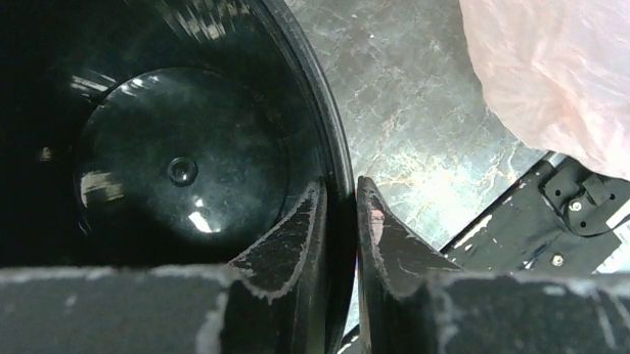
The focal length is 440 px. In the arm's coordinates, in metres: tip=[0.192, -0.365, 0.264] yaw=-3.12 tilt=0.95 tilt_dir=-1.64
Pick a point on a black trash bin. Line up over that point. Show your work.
Black trash bin: pixel (126, 133)
Where the gripper would land: (310, 169)
Error right in the image ≈ -0.102 m
Error up in the image ≈ 0.023 m
Image right, in the arm's axes = (cos(yaw), sin(yaw)) = (cos(-3.12), sin(-3.12)) = (-1.000, -0.022)
Image up, in the arm's axes = (-sin(yaw), cos(yaw)) = (0.022, -1.000)
Move = error right * image right + error up * image up = -0.102 * (-1.000, -0.022) + 0.023 * (0.022, -1.000) = (0.103, -0.021) m
Goal = tip + move = (0.192, -0.365) + (0.103, -0.021) = (0.295, -0.386) m
Length of the move = sqrt(0.103^2 + (-0.021)^2) = 0.105 m
Lined up before moving (within 0.02 m)? 0.105 >= 0.02, so no
